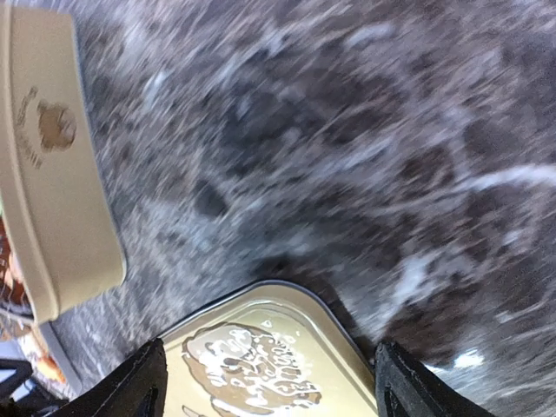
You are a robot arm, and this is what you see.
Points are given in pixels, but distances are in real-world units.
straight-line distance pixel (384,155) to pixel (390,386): 7 cm
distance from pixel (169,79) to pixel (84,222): 8 cm
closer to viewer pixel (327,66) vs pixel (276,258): pixel (327,66)
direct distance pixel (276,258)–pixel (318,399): 6 cm
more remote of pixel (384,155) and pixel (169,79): pixel (169,79)
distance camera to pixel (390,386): 8 cm
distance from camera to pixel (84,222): 13 cm
